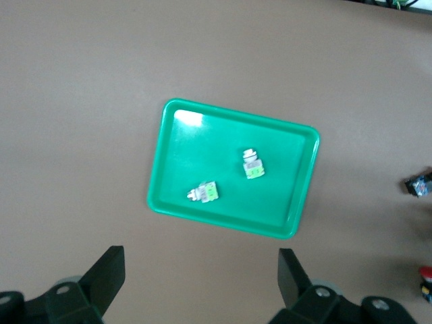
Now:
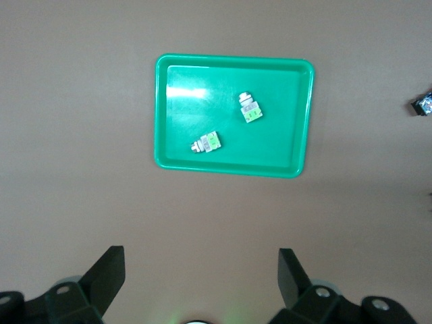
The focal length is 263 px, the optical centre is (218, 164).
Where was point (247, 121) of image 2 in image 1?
[248, 177]
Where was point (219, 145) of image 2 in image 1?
[216, 197]
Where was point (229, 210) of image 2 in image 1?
[215, 262]
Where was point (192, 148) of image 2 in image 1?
[188, 195]
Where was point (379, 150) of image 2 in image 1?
[370, 222]
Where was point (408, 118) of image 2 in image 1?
[400, 196]
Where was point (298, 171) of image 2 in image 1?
[291, 233]
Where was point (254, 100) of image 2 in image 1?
[258, 157]
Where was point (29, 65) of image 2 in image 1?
[28, 83]
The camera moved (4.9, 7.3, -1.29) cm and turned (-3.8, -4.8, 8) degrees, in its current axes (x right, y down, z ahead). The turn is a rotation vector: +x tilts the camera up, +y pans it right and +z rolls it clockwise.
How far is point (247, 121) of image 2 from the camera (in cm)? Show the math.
Match in image 1: (248, 177)
Lens distortion: small
Without the rotation = (248, 177) rotated by (3.8, 4.8, -8) degrees = (271, 154)
Disparity in y = 154 - 121 = 33 px
Pixels from centre = 154 - 164 = -10 px
Depth = (focal length · move down - pixels from centre · move ahead) / disparity = (263 · 7.3 - (-10) · (-1.29)) / 33 = (1919.9 - 12.9) / 33 = 1907 / 33 = 57.8 cm
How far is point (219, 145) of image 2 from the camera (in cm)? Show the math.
Match in image 1: (216, 197)
Lens distortion: small
Without the rotation = (216, 197) rotated by (3.8, 4.8, -8) degrees = (241, 178)
Disparity in y = 178 - 145 = 33 px
Pixels from centre = 178 - 164 = 14 px
Depth = (focal length · move down - pixels from centre · move ahead) / disparity = (263 · 7.3 - 14 · (-1.29)) / 33 = (1919.9 - (-18.06)) / 33 = 1937.96 / 33 = 58.7 cm
